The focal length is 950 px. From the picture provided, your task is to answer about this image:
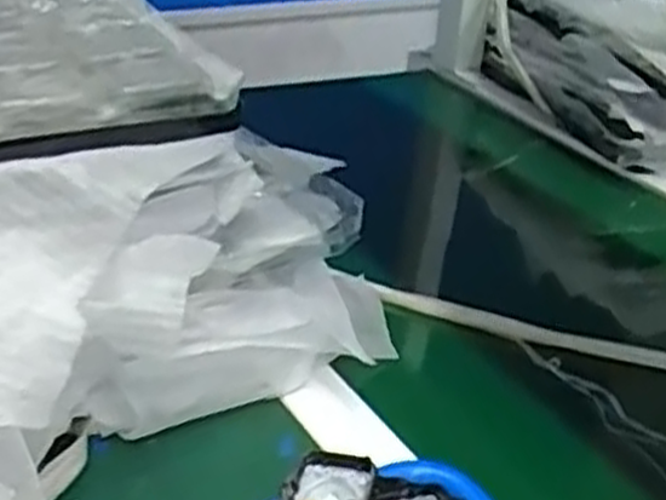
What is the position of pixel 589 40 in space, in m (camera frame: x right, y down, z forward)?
(0.229, -0.186, 0.855)

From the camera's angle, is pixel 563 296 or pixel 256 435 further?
pixel 563 296

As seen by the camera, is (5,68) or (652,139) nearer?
(5,68)

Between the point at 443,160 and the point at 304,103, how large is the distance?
6.58 inches

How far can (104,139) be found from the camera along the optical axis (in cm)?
41.9

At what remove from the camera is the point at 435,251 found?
3.660 feet

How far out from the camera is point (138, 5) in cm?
58.4

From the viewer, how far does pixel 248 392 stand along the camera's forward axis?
50.8cm

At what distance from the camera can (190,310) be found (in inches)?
18.34

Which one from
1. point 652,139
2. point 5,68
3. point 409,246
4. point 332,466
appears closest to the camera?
point 332,466

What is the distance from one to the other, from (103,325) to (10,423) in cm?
6.7

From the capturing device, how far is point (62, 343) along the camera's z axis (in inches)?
14.68

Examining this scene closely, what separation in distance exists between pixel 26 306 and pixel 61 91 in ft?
0.356

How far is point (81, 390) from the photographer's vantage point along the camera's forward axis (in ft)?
1.478

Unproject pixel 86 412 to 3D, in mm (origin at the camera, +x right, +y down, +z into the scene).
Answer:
(-122, 81, 471)

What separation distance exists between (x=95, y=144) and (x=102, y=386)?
0.391ft

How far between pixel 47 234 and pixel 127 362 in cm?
7.3

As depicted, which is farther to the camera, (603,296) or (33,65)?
(603,296)

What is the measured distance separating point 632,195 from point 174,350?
1.700 feet

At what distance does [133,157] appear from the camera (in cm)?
42.8

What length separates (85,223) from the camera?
0.436 m

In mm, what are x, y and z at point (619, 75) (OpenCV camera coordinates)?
(242, -147, 808)

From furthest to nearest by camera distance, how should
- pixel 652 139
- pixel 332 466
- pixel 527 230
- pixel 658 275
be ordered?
pixel 527 230 > pixel 658 275 > pixel 652 139 > pixel 332 466
